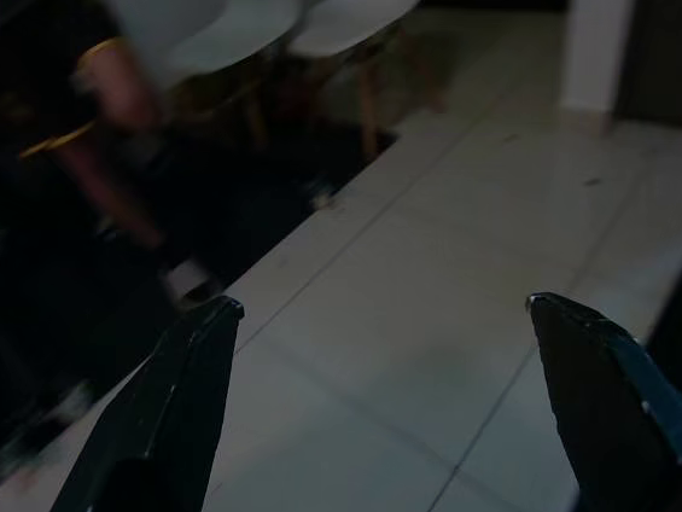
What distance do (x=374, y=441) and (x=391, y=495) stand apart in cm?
10.2

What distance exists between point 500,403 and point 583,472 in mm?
929

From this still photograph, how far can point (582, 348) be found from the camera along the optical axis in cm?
8.7

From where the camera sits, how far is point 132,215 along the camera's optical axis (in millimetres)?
1190

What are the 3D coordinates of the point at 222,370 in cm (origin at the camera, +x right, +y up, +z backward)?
(-2.3, -2.2, -9.5)

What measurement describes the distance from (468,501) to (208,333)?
35.00 inches

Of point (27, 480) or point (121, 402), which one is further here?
point (27, 480)

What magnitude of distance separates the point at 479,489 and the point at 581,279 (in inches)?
20.71

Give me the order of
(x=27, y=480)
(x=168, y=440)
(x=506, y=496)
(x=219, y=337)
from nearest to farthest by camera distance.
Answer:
(x=168, y=440)
(x=219, y=337)
(x=506, y=496)
(x=27, y=480)

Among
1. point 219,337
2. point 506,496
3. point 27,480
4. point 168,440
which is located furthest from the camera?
point 27,480

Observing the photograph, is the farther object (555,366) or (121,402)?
(555,366)

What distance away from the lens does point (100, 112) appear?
3.290 ft

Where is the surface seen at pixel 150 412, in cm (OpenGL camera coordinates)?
(-2.7, -2.2, -7.1)

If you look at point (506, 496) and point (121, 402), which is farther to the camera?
point (506, 496)

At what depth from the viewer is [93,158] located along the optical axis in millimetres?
1067

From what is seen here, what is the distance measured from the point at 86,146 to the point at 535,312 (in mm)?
1123

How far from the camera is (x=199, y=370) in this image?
0.273 feet

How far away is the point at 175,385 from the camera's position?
0.246 feet

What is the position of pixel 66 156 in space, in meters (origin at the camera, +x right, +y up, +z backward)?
(-0.572, 0.208, -1.032)

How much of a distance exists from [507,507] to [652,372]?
88.1 cm

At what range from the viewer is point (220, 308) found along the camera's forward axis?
0.10 metres

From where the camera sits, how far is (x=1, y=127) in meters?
1.01

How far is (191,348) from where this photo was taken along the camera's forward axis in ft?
0.27
